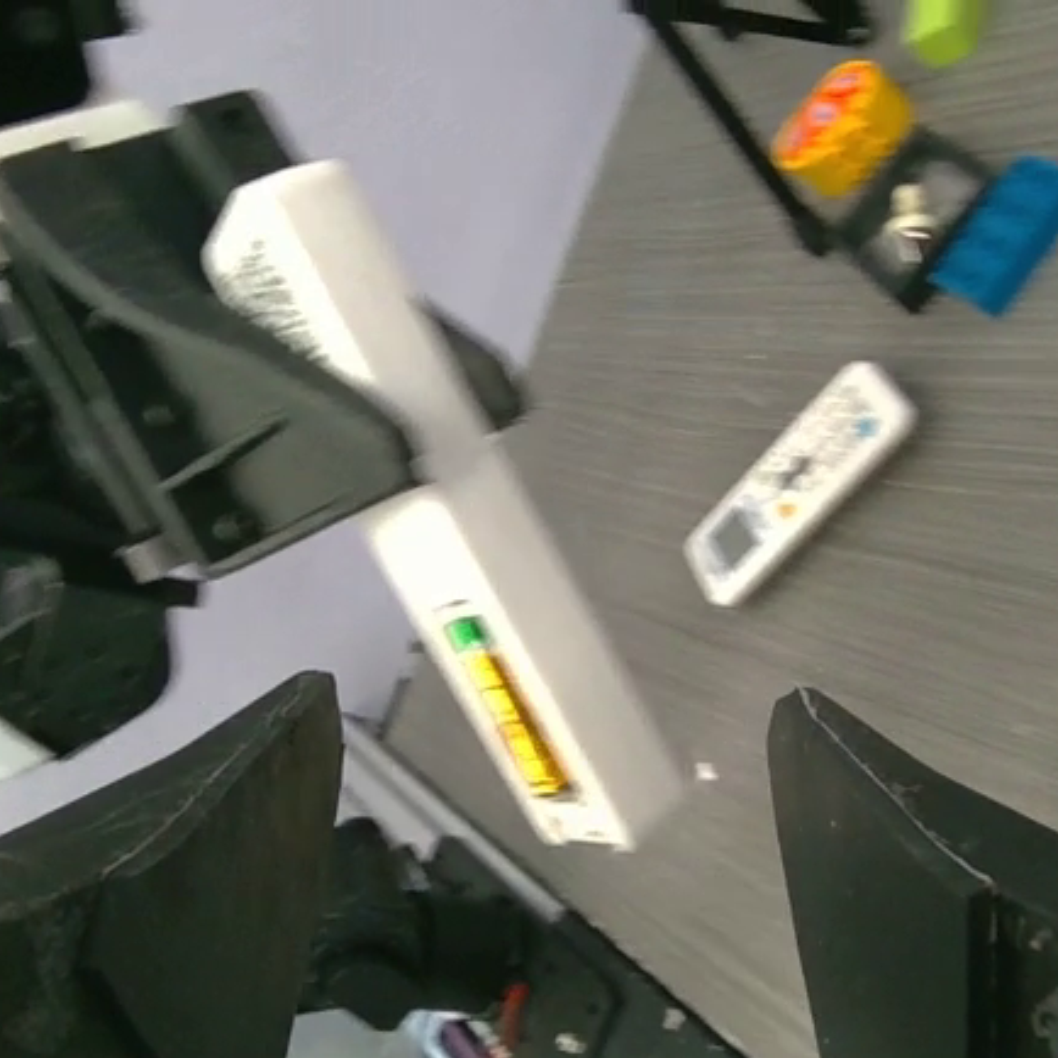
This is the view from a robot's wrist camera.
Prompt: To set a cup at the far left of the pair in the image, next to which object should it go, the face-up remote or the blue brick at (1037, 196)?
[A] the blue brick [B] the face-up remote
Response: [B] the face-up remote

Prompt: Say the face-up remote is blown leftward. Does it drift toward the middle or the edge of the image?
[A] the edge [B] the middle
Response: [B] the middle

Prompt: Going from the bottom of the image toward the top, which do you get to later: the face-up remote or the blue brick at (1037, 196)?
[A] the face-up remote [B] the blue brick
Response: [B] the blue brick

